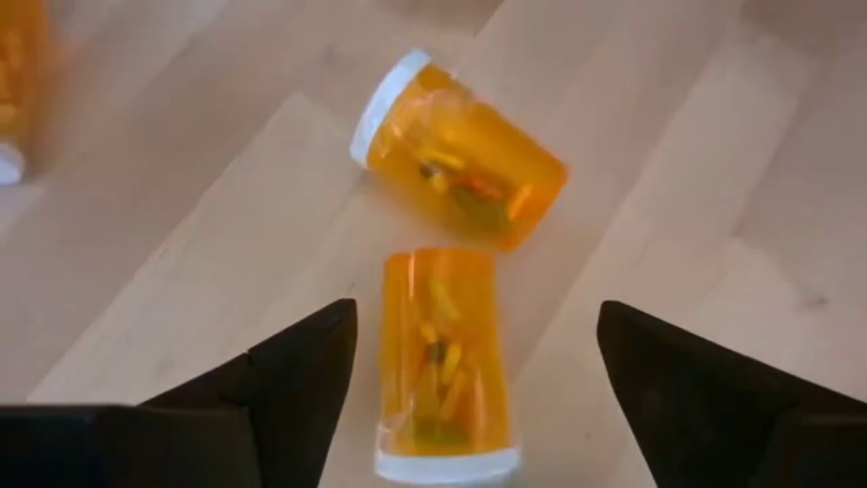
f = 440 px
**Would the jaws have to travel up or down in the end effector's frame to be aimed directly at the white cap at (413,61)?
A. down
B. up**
B

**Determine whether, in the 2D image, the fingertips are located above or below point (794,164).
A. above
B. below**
B

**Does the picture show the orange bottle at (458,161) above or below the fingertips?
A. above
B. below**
A

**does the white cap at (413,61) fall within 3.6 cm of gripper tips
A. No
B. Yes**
A

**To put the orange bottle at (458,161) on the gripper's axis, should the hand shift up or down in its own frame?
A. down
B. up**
B

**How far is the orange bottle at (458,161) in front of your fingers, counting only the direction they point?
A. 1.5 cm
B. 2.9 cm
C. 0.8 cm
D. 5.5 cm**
D

